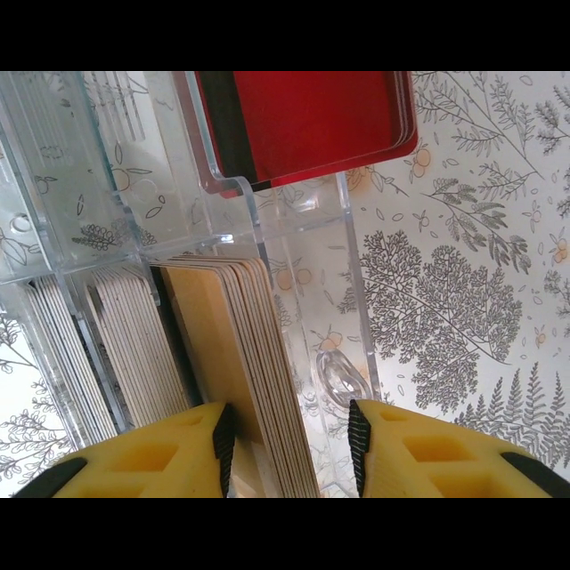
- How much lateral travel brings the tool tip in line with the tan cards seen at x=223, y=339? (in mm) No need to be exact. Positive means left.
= 16
